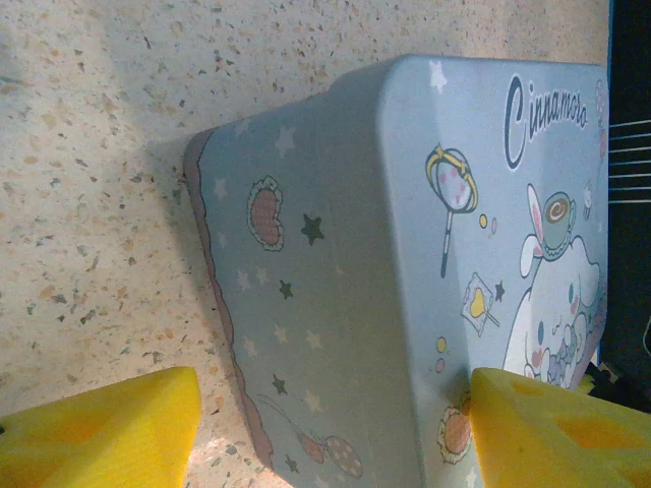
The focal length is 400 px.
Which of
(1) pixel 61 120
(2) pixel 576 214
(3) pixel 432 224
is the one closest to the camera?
(3) pixel 432 224

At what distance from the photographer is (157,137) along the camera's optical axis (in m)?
0.11

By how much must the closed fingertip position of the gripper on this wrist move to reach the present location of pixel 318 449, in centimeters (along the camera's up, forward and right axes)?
(-2.2, 1.3, -0.3)

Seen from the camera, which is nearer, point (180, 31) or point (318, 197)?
point (318, 197)

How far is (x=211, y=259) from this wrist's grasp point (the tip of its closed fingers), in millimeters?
52

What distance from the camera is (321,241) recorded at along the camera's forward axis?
0.08 metres

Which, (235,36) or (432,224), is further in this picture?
(235,36)

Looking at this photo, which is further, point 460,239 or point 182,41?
point 182,41

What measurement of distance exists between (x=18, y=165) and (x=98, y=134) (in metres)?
0.02

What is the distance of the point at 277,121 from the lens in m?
0.08

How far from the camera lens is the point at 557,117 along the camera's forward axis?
12.1cm

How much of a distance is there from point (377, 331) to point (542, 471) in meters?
0.03

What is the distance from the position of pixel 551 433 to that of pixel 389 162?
5.1 centimetres

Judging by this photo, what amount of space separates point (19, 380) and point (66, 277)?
0.03m

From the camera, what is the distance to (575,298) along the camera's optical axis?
152 mm

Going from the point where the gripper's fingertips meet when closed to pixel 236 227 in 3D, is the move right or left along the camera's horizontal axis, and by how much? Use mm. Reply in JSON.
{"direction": "left", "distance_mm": 24}

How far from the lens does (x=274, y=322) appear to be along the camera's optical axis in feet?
0.33

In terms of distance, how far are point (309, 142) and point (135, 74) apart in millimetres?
65

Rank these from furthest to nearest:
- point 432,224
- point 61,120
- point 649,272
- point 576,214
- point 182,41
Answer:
point 649,272 > point 576,214 > point 182,41 > point 61,120 > point 432,224

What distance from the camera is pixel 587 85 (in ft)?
0.47

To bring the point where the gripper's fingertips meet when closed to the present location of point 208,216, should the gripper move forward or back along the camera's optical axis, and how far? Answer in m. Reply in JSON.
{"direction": "forward", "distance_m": 0.018}

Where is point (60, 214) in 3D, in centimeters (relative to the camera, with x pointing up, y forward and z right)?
(0.7, 9.6, -6.5)

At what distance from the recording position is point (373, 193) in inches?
2.61

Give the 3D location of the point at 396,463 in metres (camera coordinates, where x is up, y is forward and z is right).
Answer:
(-0.047, 0.084, 0.015)

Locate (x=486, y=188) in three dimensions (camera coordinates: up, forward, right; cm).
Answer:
(1.2, 8.9, 3.6)

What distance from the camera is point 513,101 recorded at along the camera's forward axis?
96 millimetres

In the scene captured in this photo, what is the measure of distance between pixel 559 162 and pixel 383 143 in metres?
0.09
